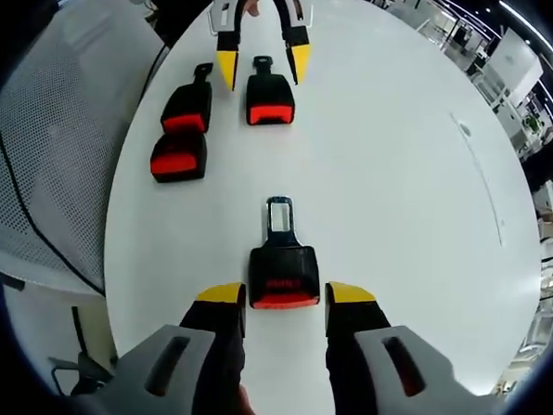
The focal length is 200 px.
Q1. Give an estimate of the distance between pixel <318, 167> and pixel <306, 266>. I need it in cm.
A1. 11

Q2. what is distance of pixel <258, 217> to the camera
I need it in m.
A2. 0.17

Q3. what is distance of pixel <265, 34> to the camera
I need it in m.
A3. 0.30

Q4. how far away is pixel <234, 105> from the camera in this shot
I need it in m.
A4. 0.21

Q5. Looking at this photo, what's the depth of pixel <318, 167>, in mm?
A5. 194

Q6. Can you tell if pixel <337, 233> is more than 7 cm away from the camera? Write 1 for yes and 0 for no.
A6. 1

